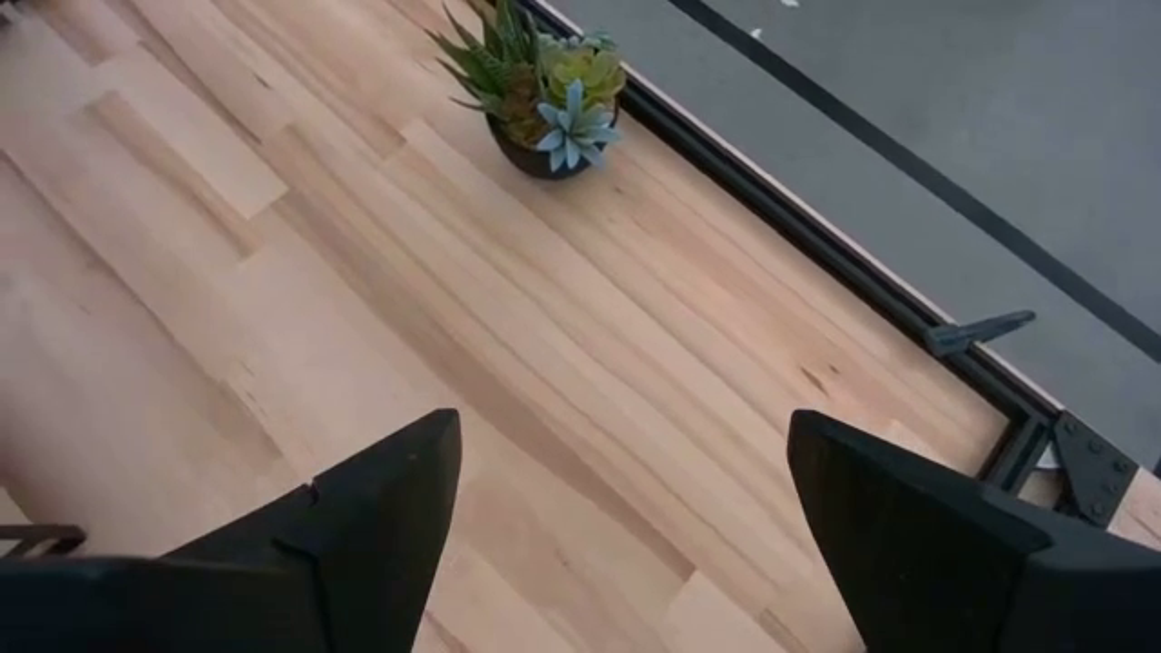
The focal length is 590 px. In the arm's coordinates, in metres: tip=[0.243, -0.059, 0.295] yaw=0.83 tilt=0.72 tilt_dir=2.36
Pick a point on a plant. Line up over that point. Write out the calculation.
Plant: pixel (583, 126)
Where the gripper would land: (574, 524)
Offset right in the image ≈ 0.003 m
Offset up in the image ≈ 0.259 m
Image right, in the arm's axes = (cos(yaw), sin(yaw)) = (cos(0.83), sin(0.83)) = (0.675, 0.738)
Image up, in the arm's axes = (-sin(yaw), cos(yaw)) = (-0.738, 0.675)
Move = offset right × image right + offset up × image up = 0.003 × (0.675, 0.738) + 0.259 × (-0.738, 0.675) = (-0.189, 0.177) m
New position = tip + move = (0.243, -0.059) + (-0.189, 0.177) = (0.054, 0.118) m
Length of the move = √((-0.189)² + 0.177²) = 0.259 m
Already lined up (within 0.02 m)? 0.259 ≥ 0.02, so no
